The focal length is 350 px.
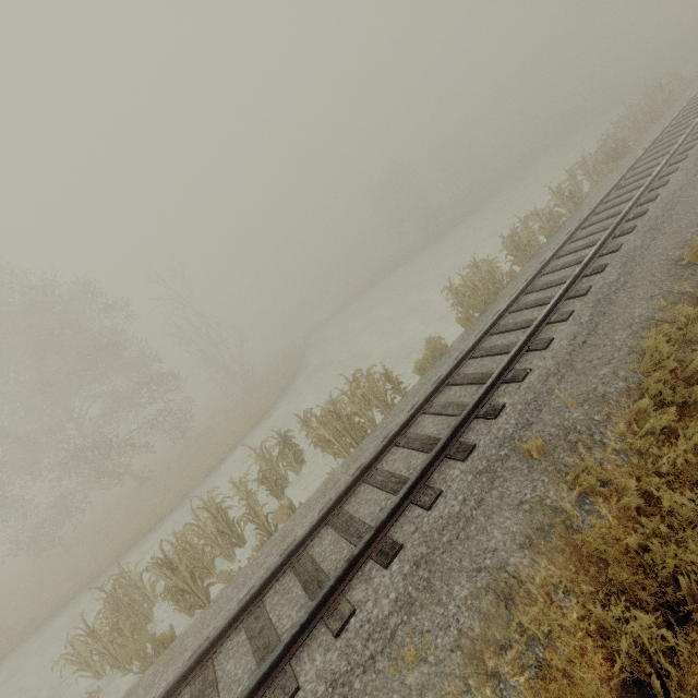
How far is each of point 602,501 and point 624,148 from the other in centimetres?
2112

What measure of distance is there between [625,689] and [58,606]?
20.9m

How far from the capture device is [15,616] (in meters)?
15.7

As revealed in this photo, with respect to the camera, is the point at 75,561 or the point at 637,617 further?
the point at 75,561

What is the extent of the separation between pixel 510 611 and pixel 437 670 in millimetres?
950

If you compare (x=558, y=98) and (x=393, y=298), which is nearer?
(x=393, y=298)

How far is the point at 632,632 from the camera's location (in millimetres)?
2980

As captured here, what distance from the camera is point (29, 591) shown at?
1795 cm

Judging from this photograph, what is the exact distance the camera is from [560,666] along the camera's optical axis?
3.27m

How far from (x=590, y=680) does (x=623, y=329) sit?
5.22 m

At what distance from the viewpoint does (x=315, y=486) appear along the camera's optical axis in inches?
399

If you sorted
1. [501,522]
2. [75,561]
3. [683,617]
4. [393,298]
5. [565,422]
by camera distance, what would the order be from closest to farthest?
[683,617], [501,522], [565,422], [75,561], [393,298]

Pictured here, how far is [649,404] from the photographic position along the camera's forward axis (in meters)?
4.57

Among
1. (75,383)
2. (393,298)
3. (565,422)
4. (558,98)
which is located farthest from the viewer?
(558,98)

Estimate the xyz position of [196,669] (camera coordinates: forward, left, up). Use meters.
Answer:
(5.33, 2.32, -4.89)

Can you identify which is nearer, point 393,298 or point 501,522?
point 501,522

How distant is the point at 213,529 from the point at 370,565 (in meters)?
5.82

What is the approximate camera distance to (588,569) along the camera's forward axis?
12.2ft

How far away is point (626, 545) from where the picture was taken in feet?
12.5

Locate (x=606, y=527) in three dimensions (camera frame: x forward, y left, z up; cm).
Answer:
(397, -293, -203)
